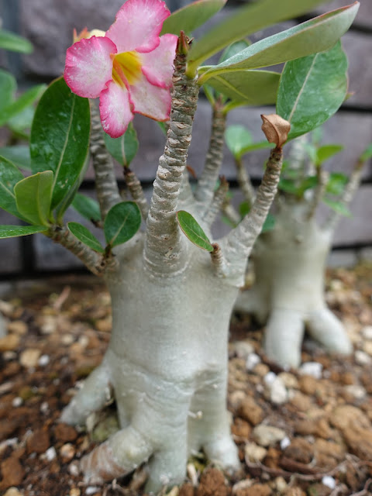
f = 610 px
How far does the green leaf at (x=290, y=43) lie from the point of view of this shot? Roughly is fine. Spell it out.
twenty-one centimetres
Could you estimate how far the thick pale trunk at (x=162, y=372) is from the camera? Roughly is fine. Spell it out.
twenty-nine centimetres
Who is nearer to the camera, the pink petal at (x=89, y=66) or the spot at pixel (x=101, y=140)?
the pink petal at (x=89, y=66)
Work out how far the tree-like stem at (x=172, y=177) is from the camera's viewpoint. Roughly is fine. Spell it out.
twenty-four centimetres
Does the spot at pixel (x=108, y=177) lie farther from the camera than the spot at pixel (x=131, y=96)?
yes
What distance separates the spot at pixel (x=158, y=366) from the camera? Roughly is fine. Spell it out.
twenty-nine centimetres
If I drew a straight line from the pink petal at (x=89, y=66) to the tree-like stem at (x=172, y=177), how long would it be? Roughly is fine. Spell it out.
five centimetres
